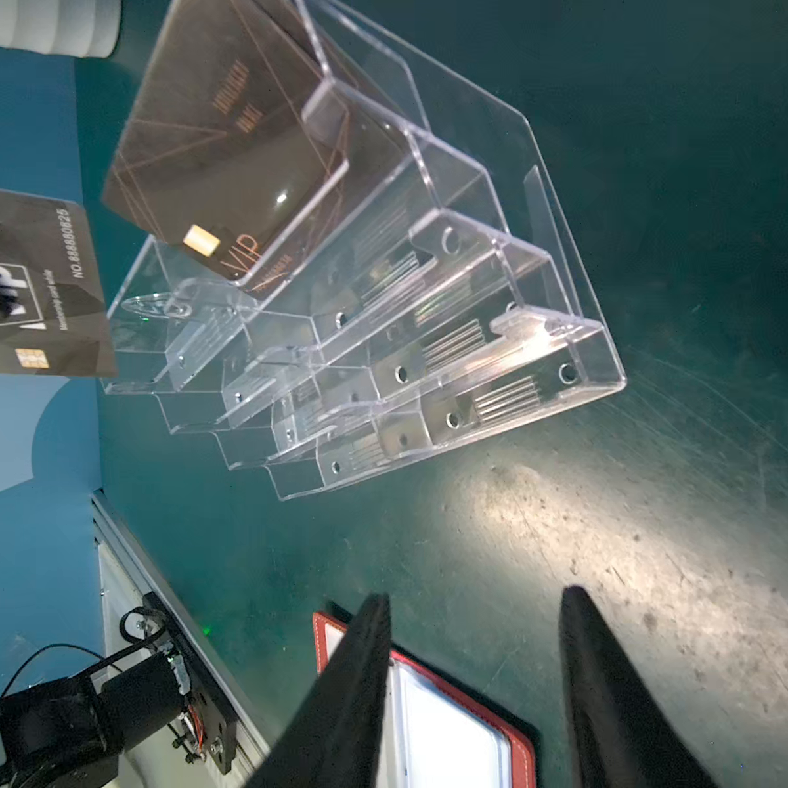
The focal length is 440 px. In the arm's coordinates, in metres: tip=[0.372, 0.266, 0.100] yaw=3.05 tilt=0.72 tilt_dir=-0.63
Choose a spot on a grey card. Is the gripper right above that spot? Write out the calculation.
Grey card: pixel (12, 236)
Spot straight below the gripper: (601, 501)
Error right in the image ≈ -0.158 m
Error up in the image ≈ 0.088 m
Image right, in the arm's axes = (cos(yaw), sin(yaw)) = (cos(3.05), sin(3.05)) = (-0.996, 0.091)
Image up, in the arm's axes = (-sin(yaw), cos(yaw)) = (-0.091, -0.996)
Move = error right * image right + error up * image up = -0.158 * (-0.996, 0.091) + 0.088 * (-0.091, -0.996) = (0.149, -0.102) m
Goal = tip + move = (0.372, 0.266) + (0.149, -0.102) = (0.521, 0.164) m
Length of the move = sqrt(0.149^2 + (-0.102)^2) = 0.181 m
Lined up (within 0.02 m)? 0.181 >= 0.02, so no
